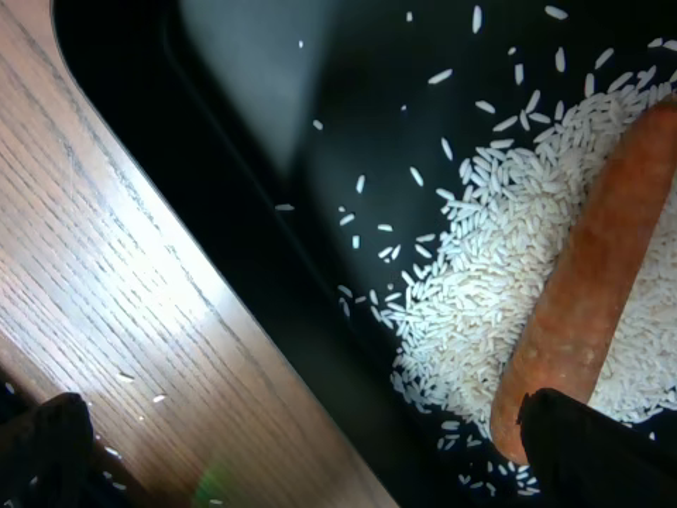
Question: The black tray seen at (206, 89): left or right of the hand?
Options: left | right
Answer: left

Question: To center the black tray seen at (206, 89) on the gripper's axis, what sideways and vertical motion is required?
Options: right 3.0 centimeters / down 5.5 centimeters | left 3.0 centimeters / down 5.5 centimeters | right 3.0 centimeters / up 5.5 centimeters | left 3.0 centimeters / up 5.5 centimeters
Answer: left 3.0 centimeters / up 5.5 centimeters

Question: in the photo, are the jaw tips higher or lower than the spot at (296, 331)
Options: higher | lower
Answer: lower

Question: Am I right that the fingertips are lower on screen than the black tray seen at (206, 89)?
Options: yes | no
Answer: yes

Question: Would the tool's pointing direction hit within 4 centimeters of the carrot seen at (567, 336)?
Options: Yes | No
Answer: No

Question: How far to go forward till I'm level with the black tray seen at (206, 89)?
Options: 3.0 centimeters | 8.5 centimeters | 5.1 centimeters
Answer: 8.5 centimeters

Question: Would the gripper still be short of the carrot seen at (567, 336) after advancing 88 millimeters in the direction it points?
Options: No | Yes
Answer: No

